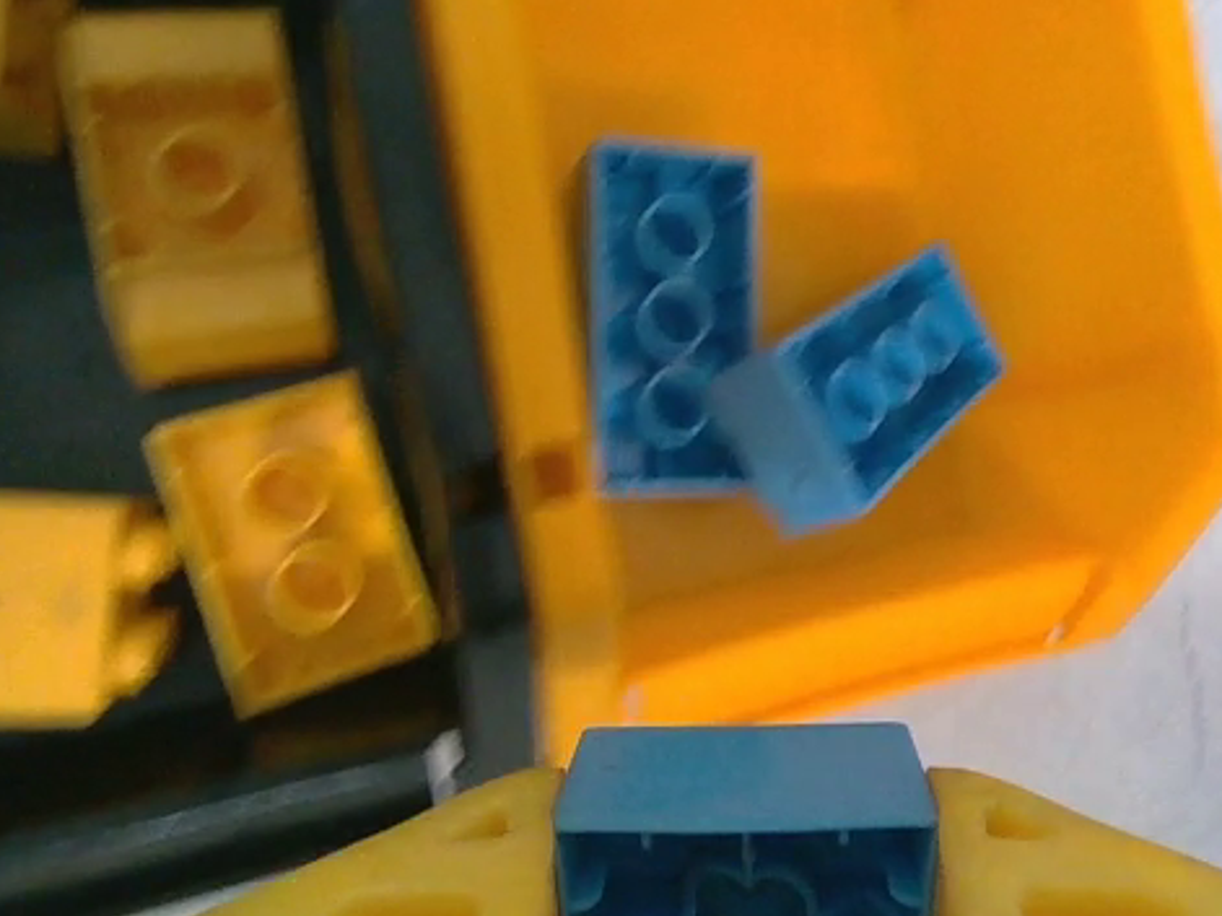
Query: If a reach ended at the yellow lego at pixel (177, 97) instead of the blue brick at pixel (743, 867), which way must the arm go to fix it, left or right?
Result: right
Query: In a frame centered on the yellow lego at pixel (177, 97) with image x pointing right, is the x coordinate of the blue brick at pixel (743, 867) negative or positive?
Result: positive
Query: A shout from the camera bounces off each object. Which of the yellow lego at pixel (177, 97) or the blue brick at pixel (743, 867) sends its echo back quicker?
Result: the blue brick
